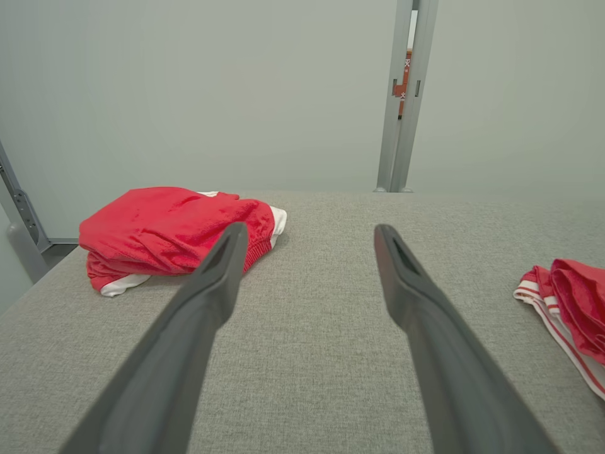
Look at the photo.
distance camera the surface at (297,234)
In cm, please. Leave out the unit.
36.4

Camera distance of the surface at (189,186) (cm)? Leave out the unit.
81.4

How much more depth does the surface at (476,27) have than the surface at (589,227) (cm)? Leave out the unit.
23.5

